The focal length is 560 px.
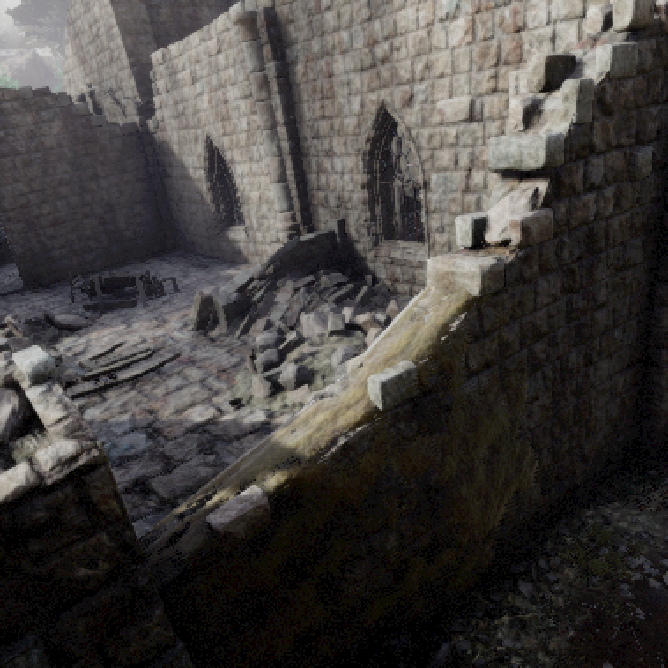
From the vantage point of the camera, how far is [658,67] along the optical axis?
7.50 metres

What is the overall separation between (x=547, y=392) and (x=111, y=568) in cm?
598

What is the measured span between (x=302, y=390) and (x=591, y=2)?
23.3ft

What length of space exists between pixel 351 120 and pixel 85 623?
39.6 ft

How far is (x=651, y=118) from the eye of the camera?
7.68 metres

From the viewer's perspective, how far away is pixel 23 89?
2020 centimetres

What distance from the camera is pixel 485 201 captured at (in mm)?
11165

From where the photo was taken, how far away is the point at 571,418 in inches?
325

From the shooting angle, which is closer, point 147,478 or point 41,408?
point 41,408

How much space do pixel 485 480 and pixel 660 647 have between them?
9.06ft

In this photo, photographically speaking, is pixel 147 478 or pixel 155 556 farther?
pixel 147 478

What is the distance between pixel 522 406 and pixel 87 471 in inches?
217

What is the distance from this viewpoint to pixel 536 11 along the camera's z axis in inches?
370

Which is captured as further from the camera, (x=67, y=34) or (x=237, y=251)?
(x=67, y=34)

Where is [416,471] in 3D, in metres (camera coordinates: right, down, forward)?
(0.93, 1.57, 6.22)

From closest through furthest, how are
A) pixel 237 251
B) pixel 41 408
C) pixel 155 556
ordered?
1. pixel 41 408
2. pixel 155 556
3. pixel 237 251

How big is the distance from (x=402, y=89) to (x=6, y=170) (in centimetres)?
1531

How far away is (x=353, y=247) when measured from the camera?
1488 centimetres

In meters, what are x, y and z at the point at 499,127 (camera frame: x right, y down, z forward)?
(2.94, -3.60, 10.48)

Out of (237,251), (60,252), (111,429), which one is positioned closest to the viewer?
(111,429)

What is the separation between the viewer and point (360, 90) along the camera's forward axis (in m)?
12.9

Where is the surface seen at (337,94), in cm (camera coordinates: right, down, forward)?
(8, -540, 1355)

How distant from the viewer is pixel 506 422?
7.14 meters
